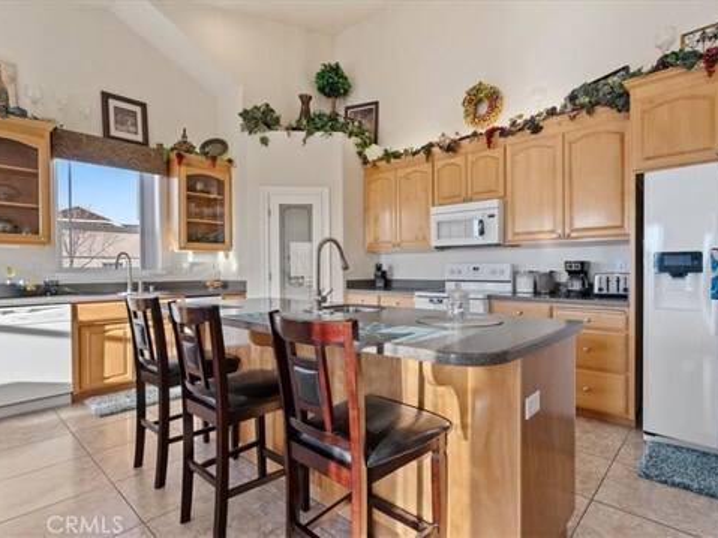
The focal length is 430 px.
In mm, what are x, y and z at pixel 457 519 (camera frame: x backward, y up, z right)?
(-1574, -922, 368)

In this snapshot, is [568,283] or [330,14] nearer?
[568,283]

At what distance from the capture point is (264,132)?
16.1ft

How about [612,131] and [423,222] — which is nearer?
[612,131]

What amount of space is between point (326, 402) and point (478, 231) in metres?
3.02

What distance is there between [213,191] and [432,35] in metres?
3.07

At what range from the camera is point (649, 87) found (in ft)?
9.04

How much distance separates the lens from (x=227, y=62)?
5.05 meters

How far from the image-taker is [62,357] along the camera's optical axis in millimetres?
3851

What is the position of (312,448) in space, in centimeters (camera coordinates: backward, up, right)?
(-150, -61, -15)

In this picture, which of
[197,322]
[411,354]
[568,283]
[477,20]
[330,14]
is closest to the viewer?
[411,354]

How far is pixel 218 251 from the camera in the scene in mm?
5252

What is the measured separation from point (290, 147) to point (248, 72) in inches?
43.2

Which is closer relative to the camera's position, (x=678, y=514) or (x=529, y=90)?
(x=678, y=514)

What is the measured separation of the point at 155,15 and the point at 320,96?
1.93 m

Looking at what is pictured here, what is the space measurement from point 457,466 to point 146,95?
5067 mm

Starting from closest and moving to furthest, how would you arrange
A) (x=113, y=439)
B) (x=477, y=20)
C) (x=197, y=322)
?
1. (x=197, y=322)
2. (x=113, y=439)
3. (x=477, y=20)

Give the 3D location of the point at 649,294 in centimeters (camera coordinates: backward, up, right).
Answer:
(-270, -17, 191)

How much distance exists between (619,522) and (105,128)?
17.6ft

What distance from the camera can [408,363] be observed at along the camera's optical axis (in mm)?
1766

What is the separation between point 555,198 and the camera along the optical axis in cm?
356

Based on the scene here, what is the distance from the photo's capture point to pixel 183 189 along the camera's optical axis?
4.90m

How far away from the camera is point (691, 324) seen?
2.52 meters
